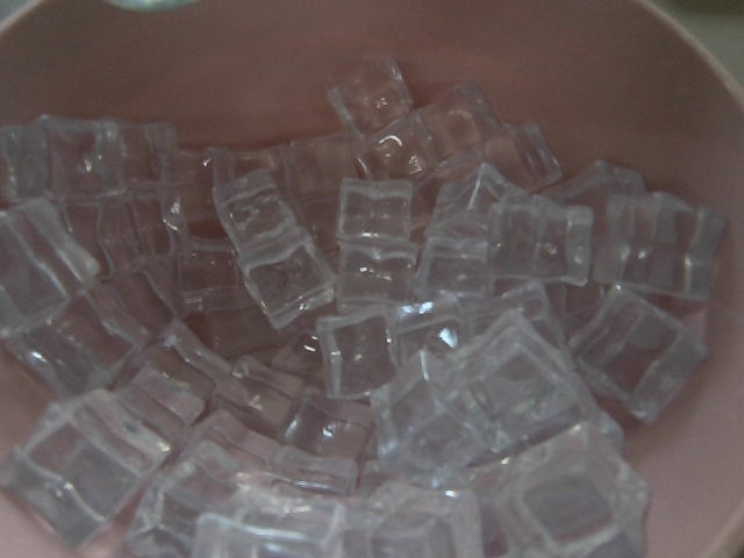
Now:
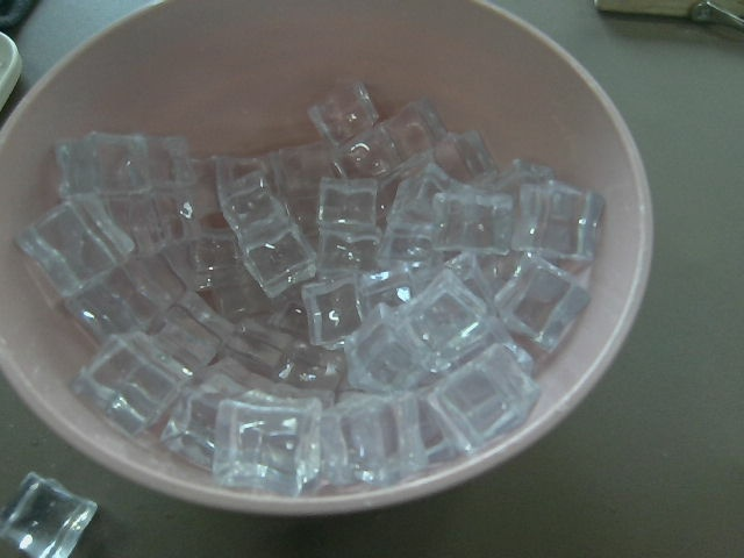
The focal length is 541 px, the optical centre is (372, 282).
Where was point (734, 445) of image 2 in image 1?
out of view
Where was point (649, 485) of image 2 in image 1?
hidden
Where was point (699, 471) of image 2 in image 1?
out of view
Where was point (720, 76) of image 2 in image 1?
out of view
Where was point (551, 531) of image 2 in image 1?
out of view
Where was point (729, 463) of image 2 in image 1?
out of view
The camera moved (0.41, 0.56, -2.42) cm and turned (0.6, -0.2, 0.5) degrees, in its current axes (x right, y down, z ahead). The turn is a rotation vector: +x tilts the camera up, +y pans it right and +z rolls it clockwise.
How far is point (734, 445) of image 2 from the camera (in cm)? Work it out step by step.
Same point in image 1: out of view, so can't triangulate
Depth ≈ 21.4 cm
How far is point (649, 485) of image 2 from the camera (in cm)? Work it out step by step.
Same point in image 1: hidden, so can't triangulate
Depth ≈ 20.7 cm
